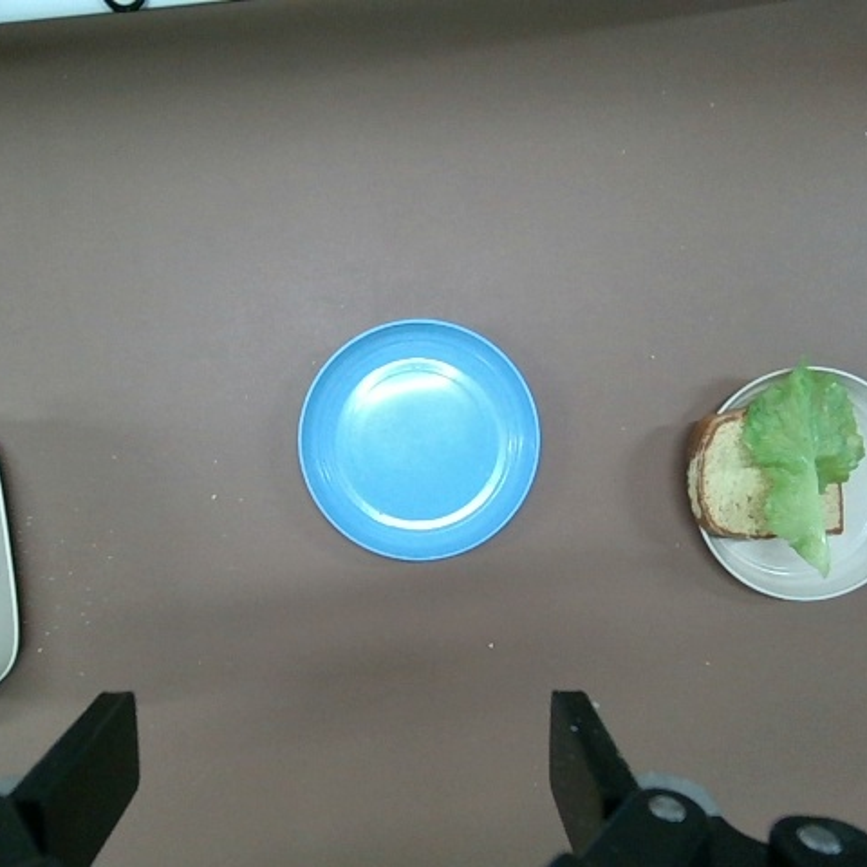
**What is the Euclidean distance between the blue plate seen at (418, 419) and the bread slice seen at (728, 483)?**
Around 10.2 in

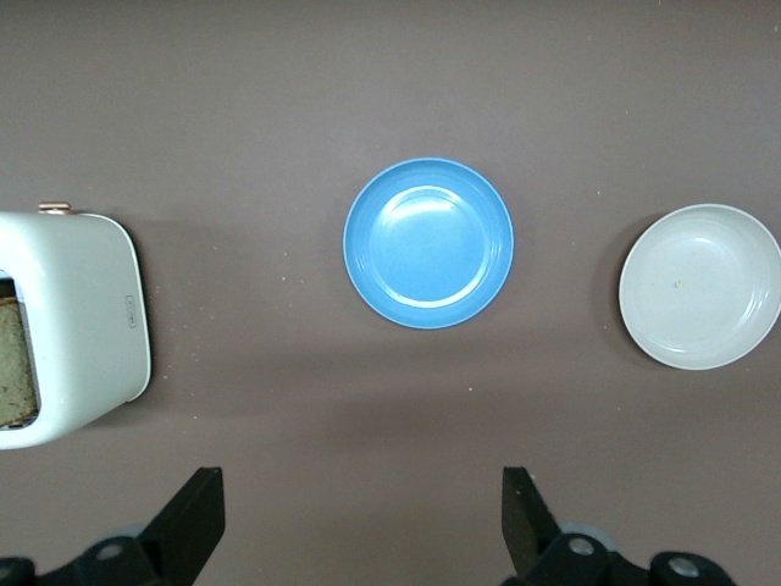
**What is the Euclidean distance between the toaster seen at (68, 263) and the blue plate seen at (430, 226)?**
Around 14.9 in

